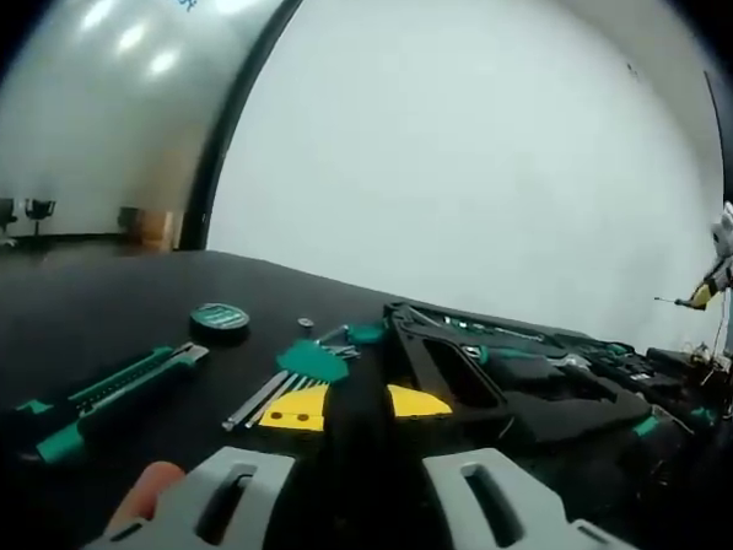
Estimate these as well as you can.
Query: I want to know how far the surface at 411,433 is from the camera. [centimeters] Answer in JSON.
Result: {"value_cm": 7.6}
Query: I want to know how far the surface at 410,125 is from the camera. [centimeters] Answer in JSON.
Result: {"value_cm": 58.0}
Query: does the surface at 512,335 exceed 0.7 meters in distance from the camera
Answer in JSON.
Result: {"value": false}
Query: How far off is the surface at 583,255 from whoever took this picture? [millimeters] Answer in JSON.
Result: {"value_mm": 614}
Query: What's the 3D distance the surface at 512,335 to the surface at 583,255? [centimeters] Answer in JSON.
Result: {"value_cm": 60.5}
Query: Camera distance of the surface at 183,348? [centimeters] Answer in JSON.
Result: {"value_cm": 13.7}
